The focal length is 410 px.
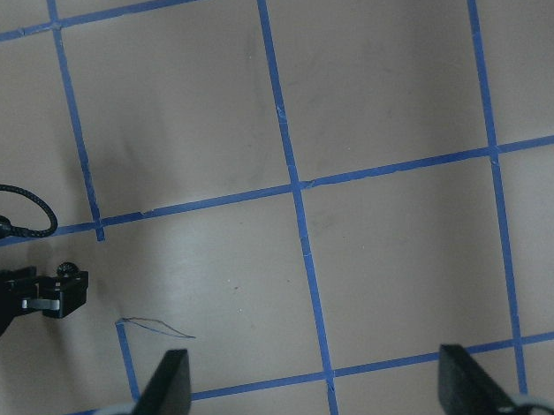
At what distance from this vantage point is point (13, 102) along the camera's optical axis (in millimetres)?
492

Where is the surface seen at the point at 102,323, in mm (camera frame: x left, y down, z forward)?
(220, 146, 518)

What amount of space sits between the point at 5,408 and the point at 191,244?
33.1 centimetres

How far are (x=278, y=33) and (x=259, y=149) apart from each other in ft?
0.442

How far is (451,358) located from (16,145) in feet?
1.755

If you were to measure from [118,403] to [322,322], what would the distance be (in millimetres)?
283

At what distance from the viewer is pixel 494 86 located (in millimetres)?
476

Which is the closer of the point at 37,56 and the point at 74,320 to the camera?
the point at 37,56

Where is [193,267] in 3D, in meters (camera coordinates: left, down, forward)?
(0.103, 0.075, 0.507)

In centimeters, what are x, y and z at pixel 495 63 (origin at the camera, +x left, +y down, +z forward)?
(-25.3, -16.8, 47.4)

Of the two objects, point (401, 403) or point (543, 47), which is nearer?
point (543, 47)

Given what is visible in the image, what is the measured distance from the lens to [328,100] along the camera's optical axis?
483 mm

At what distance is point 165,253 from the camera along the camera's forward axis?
1.662 feet

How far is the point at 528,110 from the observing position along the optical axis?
1.569 feet

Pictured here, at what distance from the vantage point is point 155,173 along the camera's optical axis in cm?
49.7

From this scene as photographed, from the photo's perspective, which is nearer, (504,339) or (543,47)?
(543,47)

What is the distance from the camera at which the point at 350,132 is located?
486 millimetres

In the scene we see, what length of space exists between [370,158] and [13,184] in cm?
43.4

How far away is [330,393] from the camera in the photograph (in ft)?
1.704

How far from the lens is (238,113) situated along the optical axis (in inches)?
19.17

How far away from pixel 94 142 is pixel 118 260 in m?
0.145
